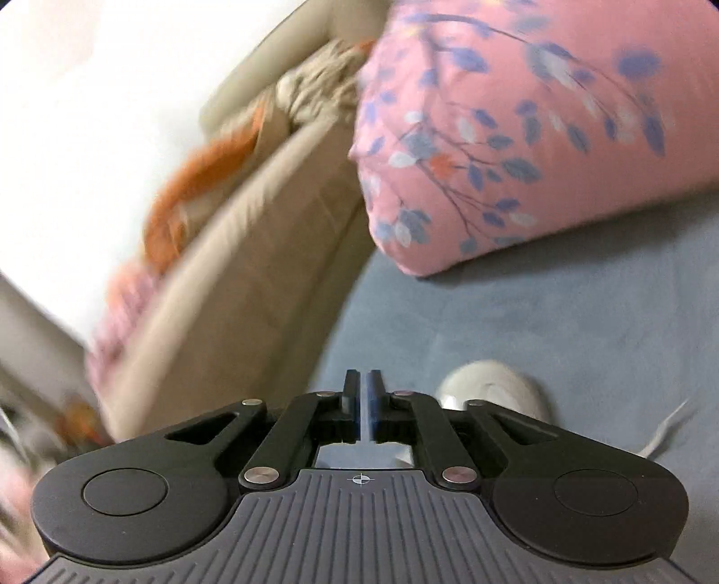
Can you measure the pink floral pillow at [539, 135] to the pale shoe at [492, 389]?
231 millimeters
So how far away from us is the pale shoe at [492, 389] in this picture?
263 millimeters
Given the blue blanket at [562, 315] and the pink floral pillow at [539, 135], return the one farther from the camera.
the blue blanket
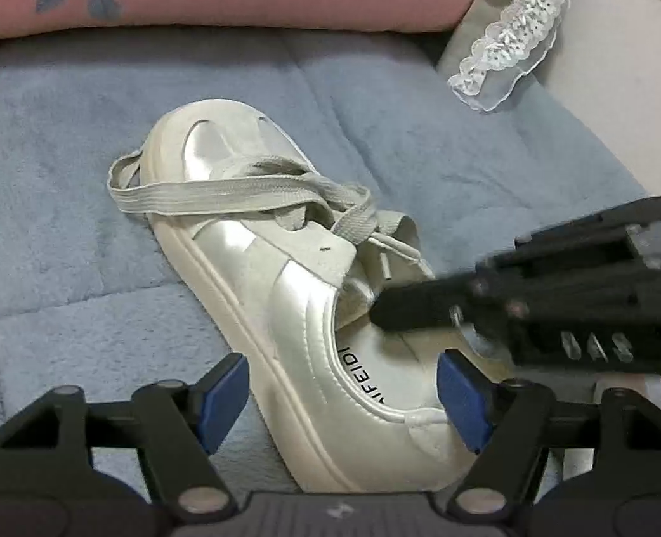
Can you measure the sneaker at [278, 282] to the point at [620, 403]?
131 millimeters
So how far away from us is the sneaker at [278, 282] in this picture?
183 millimeters
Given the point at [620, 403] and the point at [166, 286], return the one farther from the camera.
the point at [166, 286]
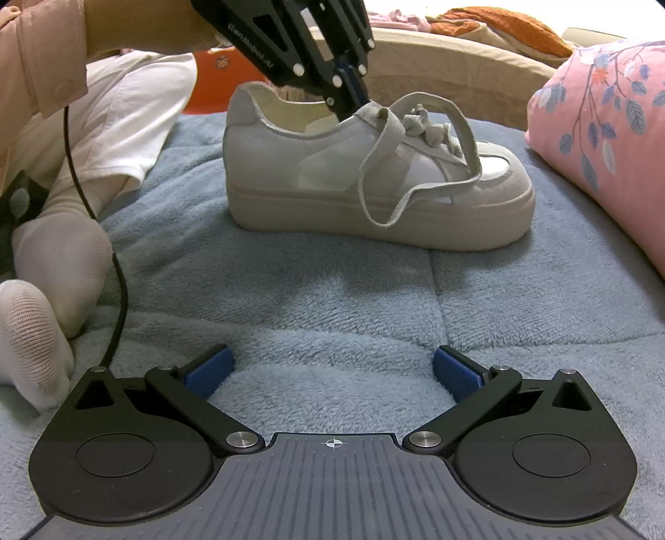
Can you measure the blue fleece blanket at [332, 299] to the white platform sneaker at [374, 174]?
76 millimeters
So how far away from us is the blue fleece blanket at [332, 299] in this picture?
169 millimeters
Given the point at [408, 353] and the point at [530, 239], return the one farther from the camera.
the point at [530, 239]
